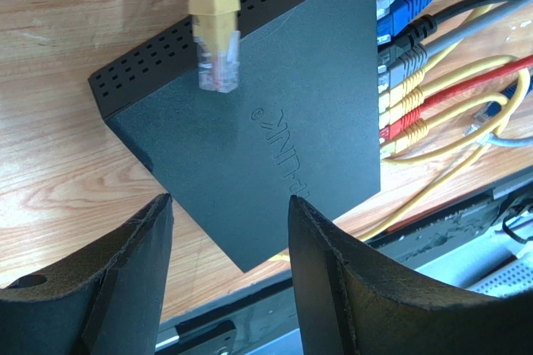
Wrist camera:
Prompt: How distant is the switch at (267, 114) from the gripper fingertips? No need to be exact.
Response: 4 cm

